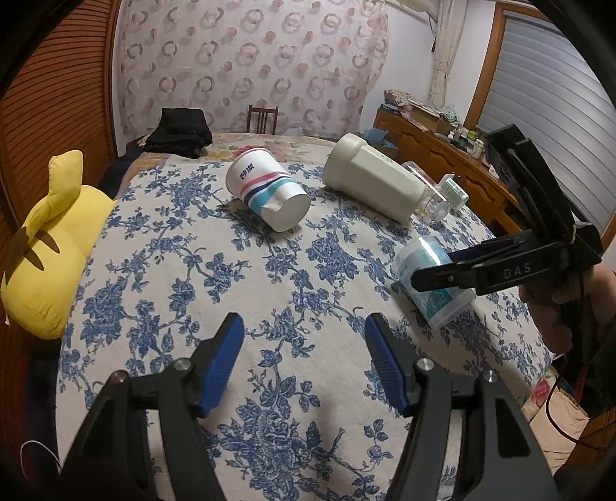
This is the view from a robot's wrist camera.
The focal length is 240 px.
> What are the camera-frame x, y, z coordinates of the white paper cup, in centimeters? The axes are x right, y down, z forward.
[-5.1, -8.0, 23.9]
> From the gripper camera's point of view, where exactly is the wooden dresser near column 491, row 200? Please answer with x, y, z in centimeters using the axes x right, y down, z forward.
[109.8, -32.7, 106.0]
